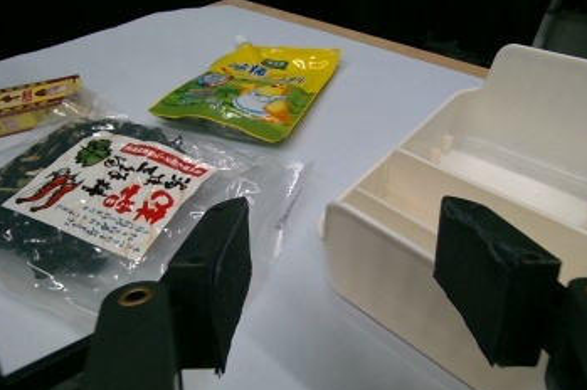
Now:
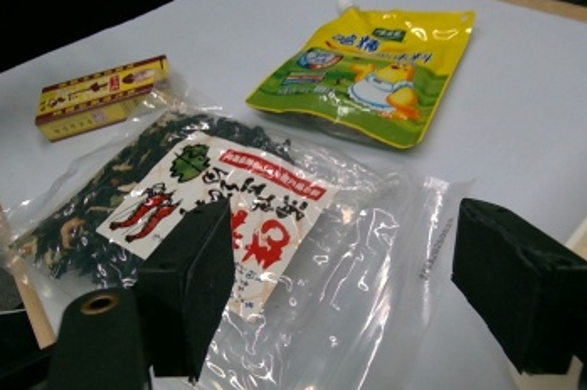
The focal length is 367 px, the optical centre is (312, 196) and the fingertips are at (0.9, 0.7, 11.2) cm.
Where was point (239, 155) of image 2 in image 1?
[137, 147]
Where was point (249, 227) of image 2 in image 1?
[141, 196]
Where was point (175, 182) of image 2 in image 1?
[79, 167]
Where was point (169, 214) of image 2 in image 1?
[72, 190]
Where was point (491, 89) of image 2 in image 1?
[348, 103]
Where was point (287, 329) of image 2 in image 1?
[164, 264]
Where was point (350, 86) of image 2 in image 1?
[235, 98]
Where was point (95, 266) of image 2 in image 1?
out of view
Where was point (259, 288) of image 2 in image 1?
[146, 237]
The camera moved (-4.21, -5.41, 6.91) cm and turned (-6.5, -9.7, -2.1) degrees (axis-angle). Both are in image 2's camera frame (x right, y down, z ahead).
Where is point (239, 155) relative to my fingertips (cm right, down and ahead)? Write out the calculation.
In image 1: (137, 147)
Lens distortion: small
With the camera's turn undone = (137, 147) rotated by (6.5, 9.7, 2.1) degrees = (208, 103)
Parallax in y = 103 − 155 = -52 px
Pixels from centre = 103 − 196 = -93 px
Depth = (focal length × move down − pixels from centre × move ahead) / parallax = (367 × (-5.41) − (-93) × 6.91) / (-52) = (-1985.47 − (-642.63)) / (-52) = -1342.84 / (-52) = 25.8 cm
Right of the camera = (x − centre x) × depth / focal length = (239 − 312) × 25.8 / 367 = -5.1 cm
Down from the camera = (y − centre y) × depth / focal length = (155 − 196) × 25.8 / 367 = -2.9 cm
From the fingertips = (right, down, depth) − fingertips = (-5.1, -2.9, 25.8) − (0.9, 0.7, 11.2) = (-6.0, -3.6, 14.6) cm
Would closing now pinch that exact spot? no
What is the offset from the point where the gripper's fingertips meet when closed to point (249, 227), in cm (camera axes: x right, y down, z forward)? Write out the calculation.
In image 1: (141, 196)
Lens distortion: small
With the camera's turn undone = (141, 196) rotated by (6.5, 9.7, 2.1) degrees = (212, 151)
Parallax in y = 151 − 227 = -76 px
Pixels from centre = 151 − 196 = -45 px
Depth = (focal length × move down − pixels from centre × move ahead) / parallax = (367 × (-5.41) − (-45) × 6.91) / (-76) = (-1985.47 − (-310.95)) / (-76) = -1674.52 / (-76) = 22.0 cm
Right of the camera = (x − centre x) × depth / focal length = (249 − 312) × 22.0 / 367 = -3.8 cm
Down from the camera = (y − centre y) × depth / focal length = (227 − 196) × 22.0 / 367 = 1.9 cm
From the fingertips = (right, down, depth) − fingertips = (-3.8, 1.9, 22.0) − (0.9, 0.7, 11.2) = (-4.7, 1.2, 10.8) cm
Would closing now pinch that exact spot? no
